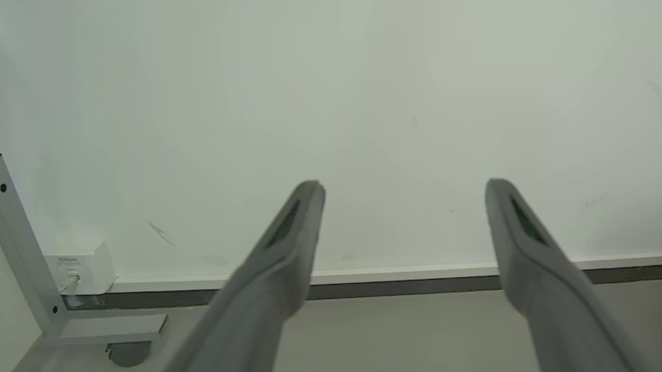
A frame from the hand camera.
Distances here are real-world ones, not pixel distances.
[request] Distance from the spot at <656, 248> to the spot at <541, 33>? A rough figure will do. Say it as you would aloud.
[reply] fifty-five centimetres
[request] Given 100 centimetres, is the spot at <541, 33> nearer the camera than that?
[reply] yes
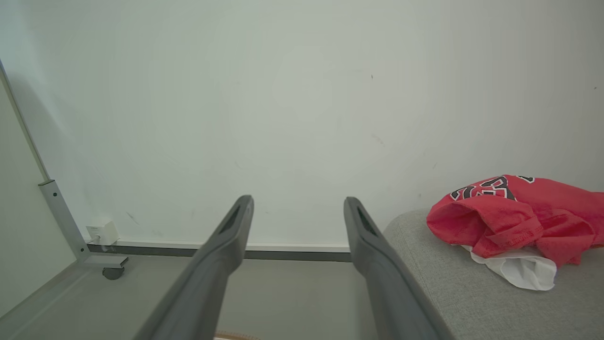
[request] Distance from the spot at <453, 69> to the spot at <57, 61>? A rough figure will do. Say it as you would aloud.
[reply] one hundred fourteen centimetres
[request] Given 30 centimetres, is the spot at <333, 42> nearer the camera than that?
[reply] no
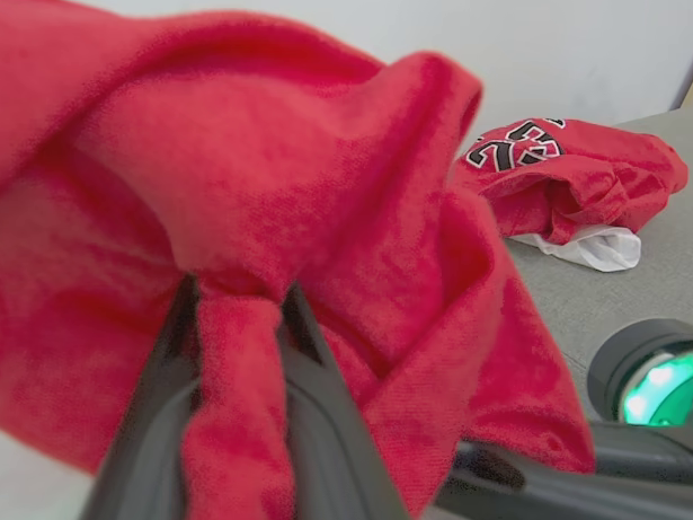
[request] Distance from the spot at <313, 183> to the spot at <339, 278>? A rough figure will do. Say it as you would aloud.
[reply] two centimetres
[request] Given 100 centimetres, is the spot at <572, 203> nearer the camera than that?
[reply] yes
